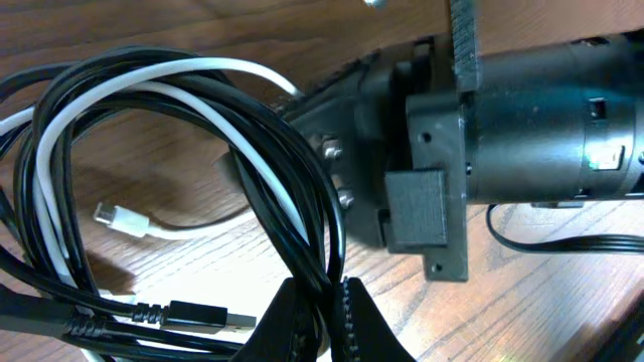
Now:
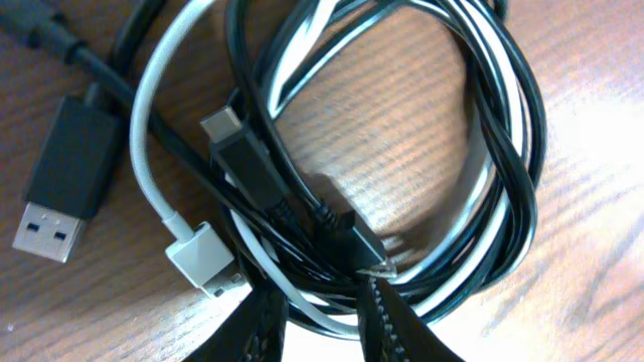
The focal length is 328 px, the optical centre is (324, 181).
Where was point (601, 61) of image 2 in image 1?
hidden
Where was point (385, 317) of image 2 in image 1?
on the gripper
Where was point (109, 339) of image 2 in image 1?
out of view
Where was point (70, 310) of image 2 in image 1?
out of view
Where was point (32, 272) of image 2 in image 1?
out of view
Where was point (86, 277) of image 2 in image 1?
out of view
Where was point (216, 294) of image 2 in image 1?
out of view
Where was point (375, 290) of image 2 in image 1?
on the gripper
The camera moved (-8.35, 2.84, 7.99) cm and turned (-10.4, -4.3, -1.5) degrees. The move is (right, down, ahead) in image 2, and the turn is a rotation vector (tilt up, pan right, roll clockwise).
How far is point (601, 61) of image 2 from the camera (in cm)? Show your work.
Match in image 1: hidden, so can't triangulate
Estimated depth ≈ 13.6 cm
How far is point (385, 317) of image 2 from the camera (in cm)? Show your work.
Match in image 1: it moves with the camera, so can't triangulate
Estimated depth ≈ 7.1 cm
